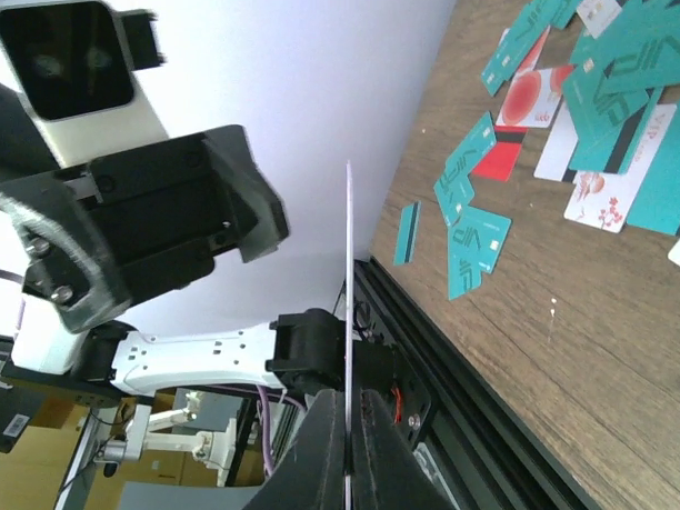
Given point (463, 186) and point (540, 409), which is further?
point (463, 186)

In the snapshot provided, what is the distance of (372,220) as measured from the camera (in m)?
0.78

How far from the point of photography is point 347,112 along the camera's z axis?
2.343ft

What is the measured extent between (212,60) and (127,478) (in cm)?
375.6

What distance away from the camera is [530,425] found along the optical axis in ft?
1.04

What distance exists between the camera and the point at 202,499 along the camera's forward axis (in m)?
3.32

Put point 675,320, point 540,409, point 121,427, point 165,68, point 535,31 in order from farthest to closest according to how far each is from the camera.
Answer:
point 121,427 > point 165,68 > point 535,31 > point 540,409 > point 675,320

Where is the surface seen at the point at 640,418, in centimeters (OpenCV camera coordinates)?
(17.1, 9.3, 24.3)

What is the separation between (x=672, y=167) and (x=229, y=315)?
0.68m

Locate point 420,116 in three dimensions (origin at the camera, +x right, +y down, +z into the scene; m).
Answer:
(0.123, -0.212, 0.662)

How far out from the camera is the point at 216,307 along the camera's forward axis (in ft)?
2.55

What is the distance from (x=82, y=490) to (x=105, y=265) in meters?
0.87

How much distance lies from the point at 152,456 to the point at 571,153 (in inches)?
161.12

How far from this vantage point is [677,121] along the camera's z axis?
0.26 m

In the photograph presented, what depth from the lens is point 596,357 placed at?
0.914 feet

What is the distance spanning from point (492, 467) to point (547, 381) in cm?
8.5

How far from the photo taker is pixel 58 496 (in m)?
0.72

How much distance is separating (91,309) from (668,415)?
0.29 meters

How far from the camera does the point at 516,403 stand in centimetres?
33.4

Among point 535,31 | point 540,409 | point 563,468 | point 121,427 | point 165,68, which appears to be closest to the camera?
point 563,468

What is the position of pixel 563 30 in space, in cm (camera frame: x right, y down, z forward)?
(20.2, -20.3, 38.8)

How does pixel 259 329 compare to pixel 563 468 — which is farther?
pixel 259 329

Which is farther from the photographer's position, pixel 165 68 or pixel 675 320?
pixel 165 68
